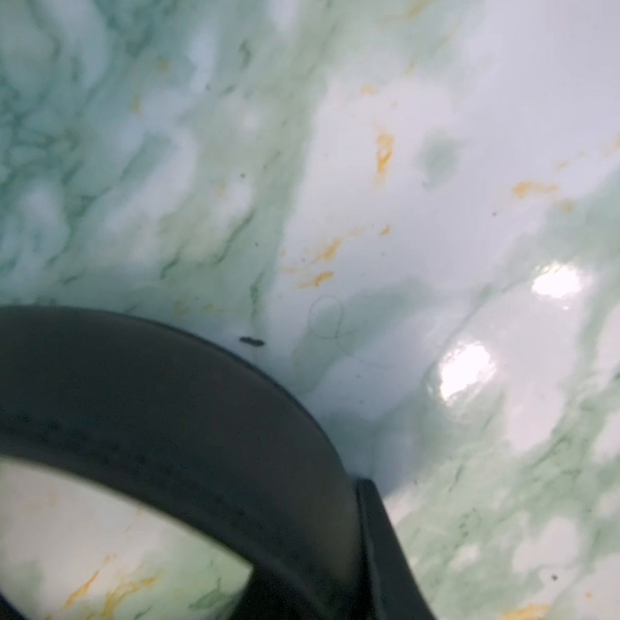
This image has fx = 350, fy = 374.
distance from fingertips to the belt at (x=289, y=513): 4cm
